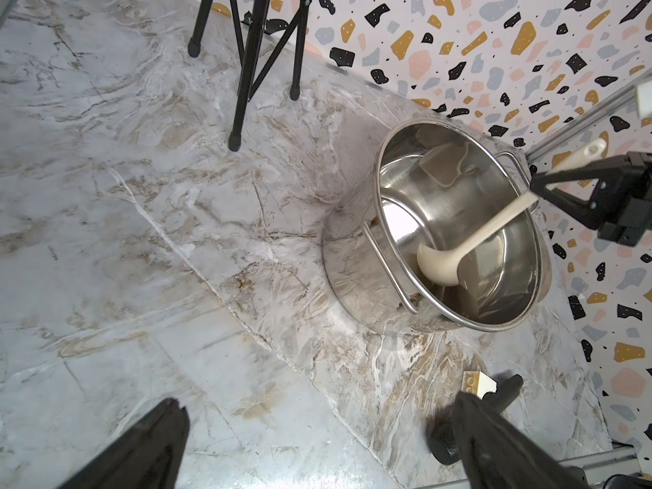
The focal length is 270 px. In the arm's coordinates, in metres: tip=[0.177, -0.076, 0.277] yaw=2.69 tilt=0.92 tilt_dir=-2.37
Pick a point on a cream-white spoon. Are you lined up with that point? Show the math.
Cream-white spoon: pixel (440, 264)
Spot straight below the gripper: (228, 383)
Error right in the picture ≈ 0.285 m
Error up in the picture ≈ 0.152 m
Picture right, in the arm's axes = (cos(yaw), sin(yaw)) = (cos(2.69), sin(2.69)) = (-0.900, 0.436)
Picture up, in the arm's axes = (-sin(yaw), cos(yaw)) = (-0.436, -0.900)
Move = error right * picture right + error up * picture up = 0.285 * (-0.900, 0.436) + 0.152 * (-0.436, -0.900) = (-0.323, -0.013) m
Goal = tip + move = (0.177, -0.076) + (-0.323, -0.013) = (-0.146, -0.089) m
Length of the move = sqrt((-0.323)^2 + (-0.013)^2) = 0.323 m
Lined up (within 0.02 m)? 0.323 >= 0.02, so no
